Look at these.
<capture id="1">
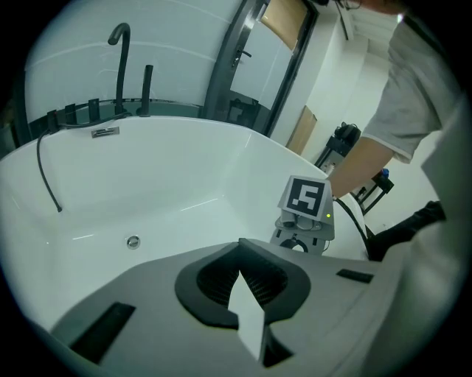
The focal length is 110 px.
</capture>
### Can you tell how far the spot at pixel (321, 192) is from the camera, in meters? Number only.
0.131

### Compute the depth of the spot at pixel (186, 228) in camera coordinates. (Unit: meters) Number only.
0.474

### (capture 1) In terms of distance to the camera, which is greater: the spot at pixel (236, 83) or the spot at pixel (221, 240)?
spot at pixel (236, 83)

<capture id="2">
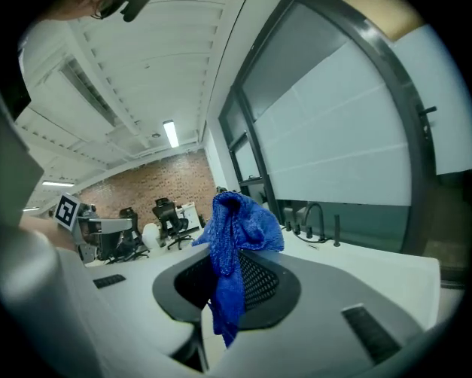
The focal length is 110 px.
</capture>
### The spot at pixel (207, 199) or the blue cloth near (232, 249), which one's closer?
blue cloth near (232, 249)

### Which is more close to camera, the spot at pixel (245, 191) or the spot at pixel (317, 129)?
spot at pixel (317, 129)

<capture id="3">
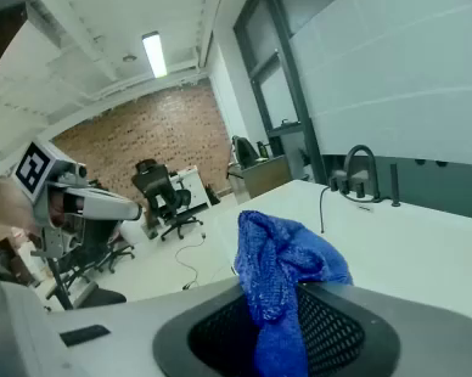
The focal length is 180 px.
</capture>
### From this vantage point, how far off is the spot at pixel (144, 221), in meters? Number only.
2.746

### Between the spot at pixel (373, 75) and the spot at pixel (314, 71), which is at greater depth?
spot at pixel (314, 71)

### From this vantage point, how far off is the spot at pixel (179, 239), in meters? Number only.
2.373

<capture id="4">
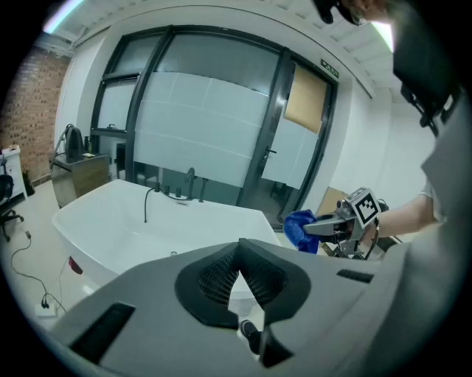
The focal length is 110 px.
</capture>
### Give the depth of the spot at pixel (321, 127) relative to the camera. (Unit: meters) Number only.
1.165

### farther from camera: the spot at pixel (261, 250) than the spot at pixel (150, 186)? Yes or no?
No

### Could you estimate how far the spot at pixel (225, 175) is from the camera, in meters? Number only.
1.248

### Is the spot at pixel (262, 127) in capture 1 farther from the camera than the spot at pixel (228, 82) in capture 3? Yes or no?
No

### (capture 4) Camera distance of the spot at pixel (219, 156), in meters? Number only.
1.166

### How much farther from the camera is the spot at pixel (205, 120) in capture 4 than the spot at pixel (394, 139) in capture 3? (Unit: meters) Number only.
0.246

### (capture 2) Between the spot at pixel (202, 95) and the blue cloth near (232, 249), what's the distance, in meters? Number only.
2.403

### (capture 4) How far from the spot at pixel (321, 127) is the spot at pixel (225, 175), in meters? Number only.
1.425

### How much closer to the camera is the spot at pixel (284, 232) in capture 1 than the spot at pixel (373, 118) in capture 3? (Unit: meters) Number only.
0.688

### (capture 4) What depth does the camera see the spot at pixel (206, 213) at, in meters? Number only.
0.822

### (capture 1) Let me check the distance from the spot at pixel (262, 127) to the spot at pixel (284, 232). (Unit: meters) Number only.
1.373

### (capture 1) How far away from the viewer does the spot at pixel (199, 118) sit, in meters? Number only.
0.786

